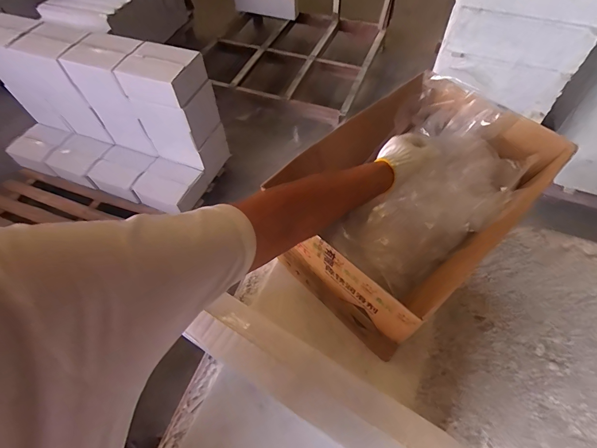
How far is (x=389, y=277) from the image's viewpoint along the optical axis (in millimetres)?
560

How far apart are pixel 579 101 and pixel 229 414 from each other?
1977mm

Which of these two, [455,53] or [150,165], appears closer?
[455,53]

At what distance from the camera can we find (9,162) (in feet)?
5.98

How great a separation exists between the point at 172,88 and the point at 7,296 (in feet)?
4.53

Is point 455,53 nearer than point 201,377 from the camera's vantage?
No

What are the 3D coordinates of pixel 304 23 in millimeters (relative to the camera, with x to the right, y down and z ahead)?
(48, -1493, 2509)

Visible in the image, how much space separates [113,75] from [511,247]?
4.969 ft

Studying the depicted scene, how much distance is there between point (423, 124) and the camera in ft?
2.18

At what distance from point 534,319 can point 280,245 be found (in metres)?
0.52

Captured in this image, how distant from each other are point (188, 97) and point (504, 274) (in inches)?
51.18

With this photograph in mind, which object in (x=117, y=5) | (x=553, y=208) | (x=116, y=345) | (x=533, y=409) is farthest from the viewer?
(x=117, y=5)

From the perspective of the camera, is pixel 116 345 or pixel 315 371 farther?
pixel 315 371

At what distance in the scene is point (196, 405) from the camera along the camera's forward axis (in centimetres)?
54.4

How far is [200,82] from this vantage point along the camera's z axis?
1404 mm

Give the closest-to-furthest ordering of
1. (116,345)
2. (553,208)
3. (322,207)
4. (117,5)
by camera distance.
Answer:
(116,345)
(322,207)
(553,208)
(117,5)

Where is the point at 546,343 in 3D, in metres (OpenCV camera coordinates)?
(0.427, 0.205, 0.579)

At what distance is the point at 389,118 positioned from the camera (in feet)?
2.05

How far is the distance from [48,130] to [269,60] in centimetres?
141.3

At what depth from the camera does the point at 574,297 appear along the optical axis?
619mm

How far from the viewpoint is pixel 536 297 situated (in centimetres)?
62.4

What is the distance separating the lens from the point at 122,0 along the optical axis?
2.14 m

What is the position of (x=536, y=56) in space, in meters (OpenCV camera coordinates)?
(0.880, -0.620, 1.243)
